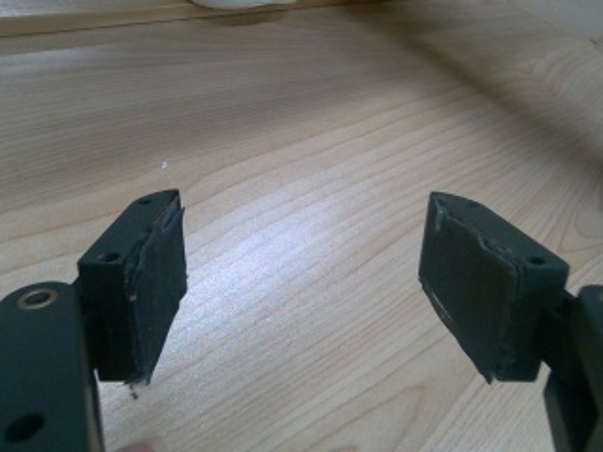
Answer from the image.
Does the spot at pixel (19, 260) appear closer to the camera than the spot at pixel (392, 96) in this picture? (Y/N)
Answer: Y
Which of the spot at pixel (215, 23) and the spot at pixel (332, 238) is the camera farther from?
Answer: The spot at pixel (215, 23)
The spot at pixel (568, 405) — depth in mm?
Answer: About 68 mm
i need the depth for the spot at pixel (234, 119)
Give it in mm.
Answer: About 219 mm
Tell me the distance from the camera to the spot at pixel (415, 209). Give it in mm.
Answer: About 226 mm
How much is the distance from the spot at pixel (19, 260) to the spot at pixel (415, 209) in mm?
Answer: About 185 mm
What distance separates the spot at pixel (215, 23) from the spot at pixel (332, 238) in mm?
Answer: About 170 mm
